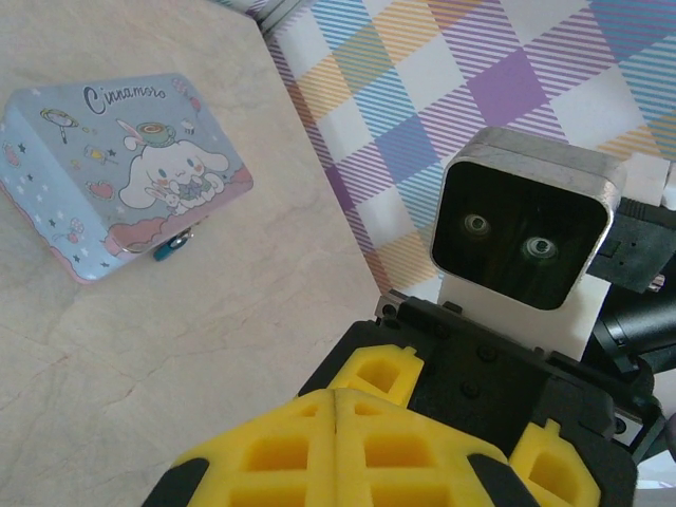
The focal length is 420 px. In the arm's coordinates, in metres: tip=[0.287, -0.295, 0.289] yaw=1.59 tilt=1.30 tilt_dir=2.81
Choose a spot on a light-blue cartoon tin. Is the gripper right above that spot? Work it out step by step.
Light-blue cartoon tin: at (116, 180)
Going straight down, the gripper lands: left of the picture
Gap right in the picture: about -0.020 m (as if seen from straight overhead; perspective puts the point's pixel right of the landing spot)
Gap up in the picture: about 0.199 m
Picture right, in the arm's axes = (cos(yaw), sin(yaw)) = (cos(1.59), sin(1.59)) = (-0.019, 1.000)
Picture up, in the arm's axes = (-sin(yaw), cos(yaw)) = (-1.000, -0.019)
Move = gap right * picture right + gap up * picture up = -0.020 * (-0.019, 1.000) + 0.199 * (-1.000, -0.019) = (-0.199, -0.024) m
Target = tip + move = (0.287, -0.295) + (-0.199, -0.024) = (0.088, -0.319) m
Distance to move = sqrt((-0.199)^2 + (-0.024)^2) = 0.200 m
Lined up (within 0.02 m)? 0.200 >= 0.02, so no
